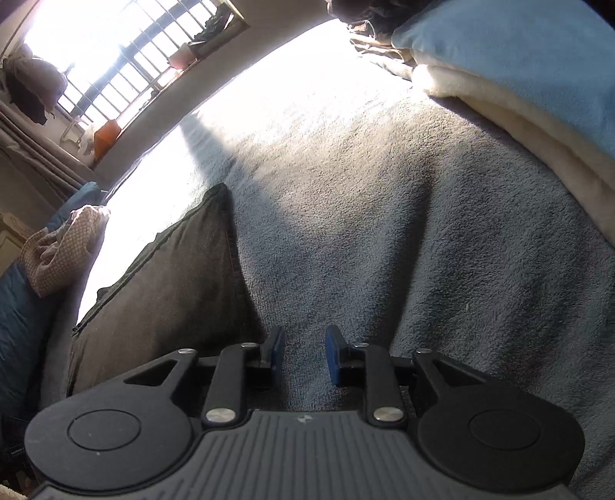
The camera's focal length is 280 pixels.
<question>Which is closer to the camera if you compare the spot at pixel (447,229) and the spot at pixel (354,199)? Answer in a sentence.</question>
<answer>The spot at pixel (447,229) is closest.</answer>
<question>How much farther from the viewer is the spot at pixel (321,200) than the spot at pixel (416,212)? Tell me briefly.</question>
<answer>Looks like 6.2cm.</answer>
<question>From the camera, how far is the spot at pixel (400,52)? Answer in a sentence.</question>
<answer>I'd estimate 26.3cm.</answer>
<question>Does the spot at pixel (110,83) lie beyond 100cm of the camera?</question>
<answer>Yes</answer>
